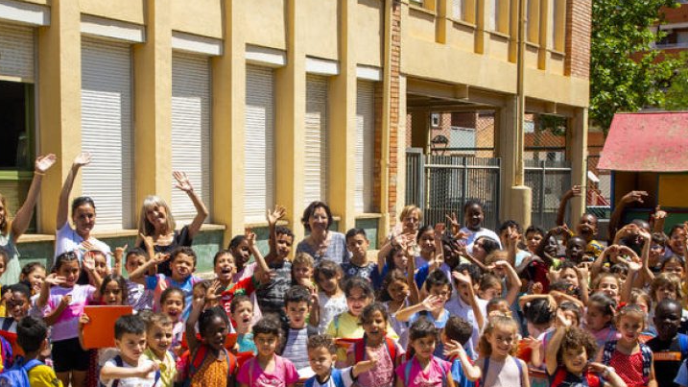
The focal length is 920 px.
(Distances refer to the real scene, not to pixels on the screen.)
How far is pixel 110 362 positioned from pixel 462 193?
1287 centimetres

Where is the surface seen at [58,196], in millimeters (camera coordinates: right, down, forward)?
(-3070, 31, 9781)

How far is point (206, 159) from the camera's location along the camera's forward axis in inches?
470

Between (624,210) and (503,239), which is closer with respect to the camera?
(503,239)

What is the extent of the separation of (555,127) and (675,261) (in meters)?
20.2

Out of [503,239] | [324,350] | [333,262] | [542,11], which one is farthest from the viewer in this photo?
[542,11]

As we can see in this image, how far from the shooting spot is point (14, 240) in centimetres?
705

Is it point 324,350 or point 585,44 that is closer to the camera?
point 324,350

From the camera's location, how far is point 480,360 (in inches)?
227

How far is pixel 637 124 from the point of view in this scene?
54.1 ft

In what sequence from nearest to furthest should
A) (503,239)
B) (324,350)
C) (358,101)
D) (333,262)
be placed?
1. (324,350)
2. (333,262)
3. (503,239)
4. (358,101)

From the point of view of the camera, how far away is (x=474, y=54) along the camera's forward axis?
17315 millimetres

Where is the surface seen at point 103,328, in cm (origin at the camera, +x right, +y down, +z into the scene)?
(-150, 84, 566)

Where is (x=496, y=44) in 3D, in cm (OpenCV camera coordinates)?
(302, -295, 1834)

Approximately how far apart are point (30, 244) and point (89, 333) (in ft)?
13.6

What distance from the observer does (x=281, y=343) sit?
590 centimetres

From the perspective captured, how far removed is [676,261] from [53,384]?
527cm

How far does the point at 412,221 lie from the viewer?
316 inches

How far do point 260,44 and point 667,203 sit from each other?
7693 millimetres

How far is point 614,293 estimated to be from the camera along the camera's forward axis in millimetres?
6831

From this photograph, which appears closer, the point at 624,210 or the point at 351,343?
the point at 351,343

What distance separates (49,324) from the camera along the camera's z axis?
21.0 ft

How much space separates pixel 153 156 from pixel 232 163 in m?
1.33
